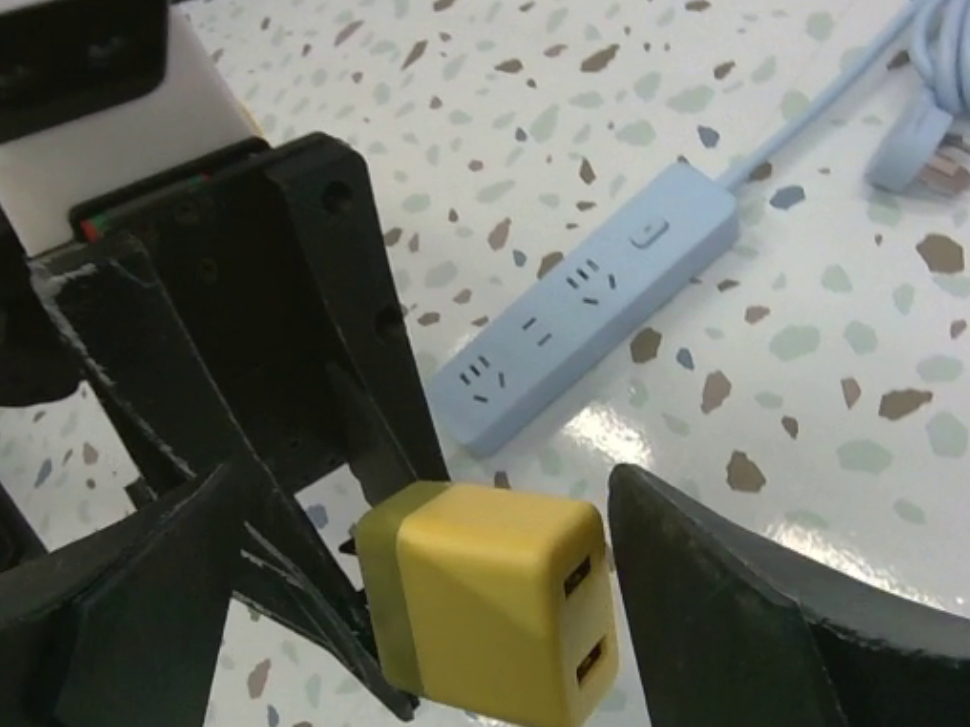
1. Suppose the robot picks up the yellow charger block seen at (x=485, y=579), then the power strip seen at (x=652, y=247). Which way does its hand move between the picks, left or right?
right
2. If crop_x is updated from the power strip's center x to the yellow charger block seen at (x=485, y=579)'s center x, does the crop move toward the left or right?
left
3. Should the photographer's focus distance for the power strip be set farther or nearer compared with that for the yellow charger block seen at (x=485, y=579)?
farther
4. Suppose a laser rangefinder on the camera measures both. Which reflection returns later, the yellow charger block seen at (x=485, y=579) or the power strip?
the power strip
